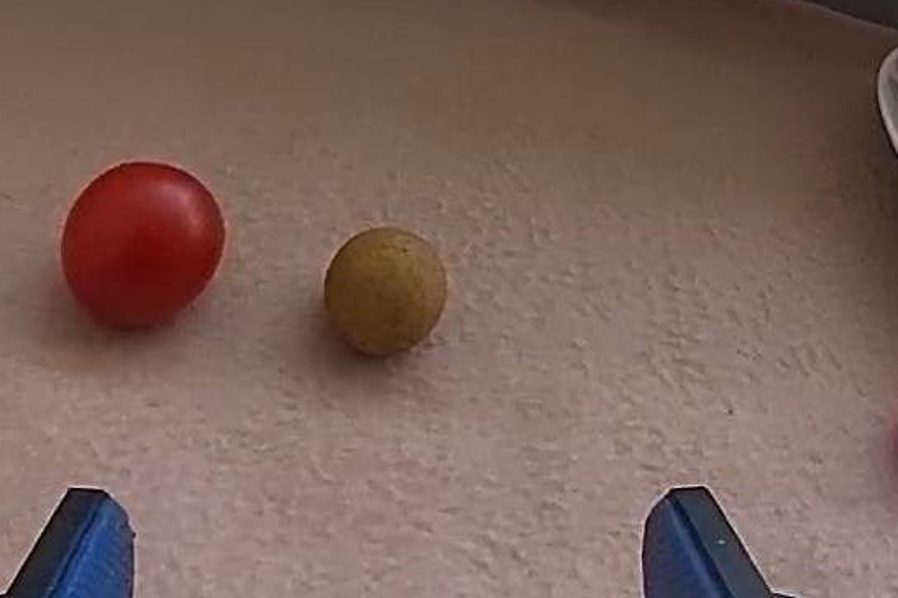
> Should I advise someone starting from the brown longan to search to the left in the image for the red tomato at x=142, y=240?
yes
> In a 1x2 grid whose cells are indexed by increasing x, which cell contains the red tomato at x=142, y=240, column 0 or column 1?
column 0
